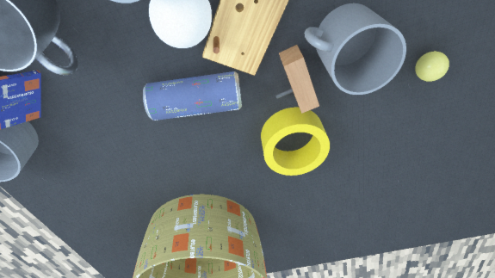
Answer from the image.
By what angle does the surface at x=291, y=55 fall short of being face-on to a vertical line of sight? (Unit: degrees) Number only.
90
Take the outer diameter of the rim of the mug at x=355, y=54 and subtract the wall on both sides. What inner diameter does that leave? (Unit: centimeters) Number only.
7.7
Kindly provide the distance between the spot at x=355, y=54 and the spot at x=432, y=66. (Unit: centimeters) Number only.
10.1
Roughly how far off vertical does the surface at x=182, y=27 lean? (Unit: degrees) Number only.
81
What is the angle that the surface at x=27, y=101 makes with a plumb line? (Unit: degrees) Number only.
33
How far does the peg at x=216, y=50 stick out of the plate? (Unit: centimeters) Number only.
3.7
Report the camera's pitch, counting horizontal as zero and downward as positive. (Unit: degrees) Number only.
53
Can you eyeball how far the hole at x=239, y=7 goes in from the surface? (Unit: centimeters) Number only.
1.3
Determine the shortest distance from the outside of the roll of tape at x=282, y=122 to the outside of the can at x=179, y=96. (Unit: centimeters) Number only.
6.4
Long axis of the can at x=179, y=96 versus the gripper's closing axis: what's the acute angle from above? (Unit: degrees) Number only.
7
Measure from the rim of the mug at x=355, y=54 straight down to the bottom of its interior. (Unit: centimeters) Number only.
7.7
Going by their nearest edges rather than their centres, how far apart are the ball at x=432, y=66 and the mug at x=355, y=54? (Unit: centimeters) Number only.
6.9
